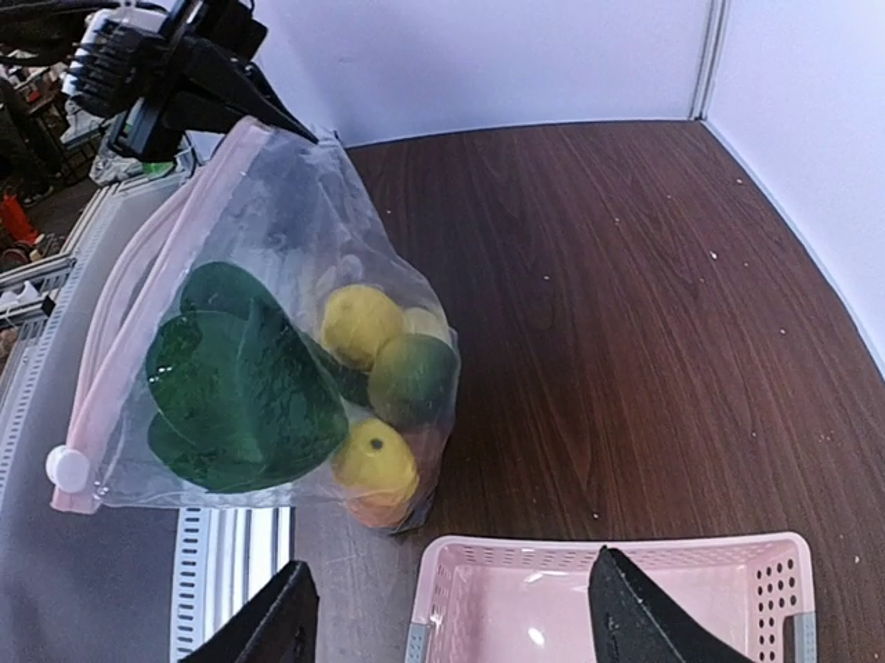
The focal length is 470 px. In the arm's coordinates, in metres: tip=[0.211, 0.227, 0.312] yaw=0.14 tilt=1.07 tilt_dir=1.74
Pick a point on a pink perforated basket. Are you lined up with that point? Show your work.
Pink perforated basket: pixel (495, 601)
Spot straight below the gripper: (476, 622)
Offset right in the image ~ 0.016 m
Offset up in the image ~ 0.018 m
Image right, in the arm's axes = (cos(yaw), sin(yaw)) = (cos(0.14), sin(0.14)) = (0.990, 0.140)
Image up, in the arm's axes = (-sin(yaw), cos(yaw)) = (-0.140, 0.990)
Move = offset right * image right + offset up * image up = 0.016 * (0.990, 0.140) + 0.018 * (-0.140, 0.990) = (0.013, 0.020) m
Goal = tip + move = (0.211, 0.227) + (0.013, 0.020) = (0.224, 0.247) m
Distance to move = sqrt(0.013**2 + 0.020**2) = 0.024 m
Lined up (within 0.02 m)? 0.024 >= 0.02, so no
